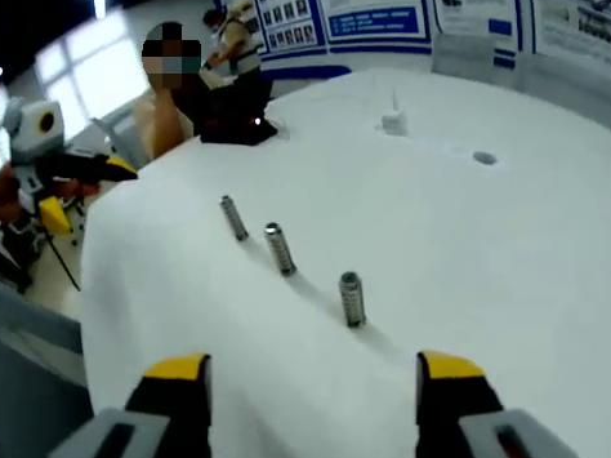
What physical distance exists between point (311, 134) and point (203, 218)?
0.27 metres

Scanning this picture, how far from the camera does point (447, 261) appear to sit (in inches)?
8.87

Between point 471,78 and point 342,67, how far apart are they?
150.4 centimetres

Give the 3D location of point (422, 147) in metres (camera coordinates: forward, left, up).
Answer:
(0.391, -0.185, 0.130)

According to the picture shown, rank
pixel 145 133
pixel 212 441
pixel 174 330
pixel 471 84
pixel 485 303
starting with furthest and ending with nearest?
pixel 145 133
pixel 471 84
pixel 174 330
pixel 485 303
pixel 212 441

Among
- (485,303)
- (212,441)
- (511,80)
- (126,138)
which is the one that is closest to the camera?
(212,441)

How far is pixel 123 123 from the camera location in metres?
0.94

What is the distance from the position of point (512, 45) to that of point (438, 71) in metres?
0.62

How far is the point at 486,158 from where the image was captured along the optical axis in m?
0.34

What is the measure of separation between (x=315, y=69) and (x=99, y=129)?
327.9 cm

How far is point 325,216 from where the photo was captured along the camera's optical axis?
0.31 metres

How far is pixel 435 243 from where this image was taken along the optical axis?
24.6 cm

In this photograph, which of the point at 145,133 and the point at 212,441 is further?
the point at 145,133

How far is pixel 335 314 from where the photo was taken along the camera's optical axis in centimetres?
21.4

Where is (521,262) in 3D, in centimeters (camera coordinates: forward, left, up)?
(19.8, -20.7, -3.2)

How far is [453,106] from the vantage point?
0.52 m

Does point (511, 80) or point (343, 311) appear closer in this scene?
point (343, 311)

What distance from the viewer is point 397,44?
1.82 metres

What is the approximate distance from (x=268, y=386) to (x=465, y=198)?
28.9 centimetres

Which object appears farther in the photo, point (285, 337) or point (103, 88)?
point (103, 88)

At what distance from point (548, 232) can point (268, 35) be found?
3707 mm

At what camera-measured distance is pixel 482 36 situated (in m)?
1.22

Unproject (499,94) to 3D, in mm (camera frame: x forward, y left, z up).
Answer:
(574, -568, 399)
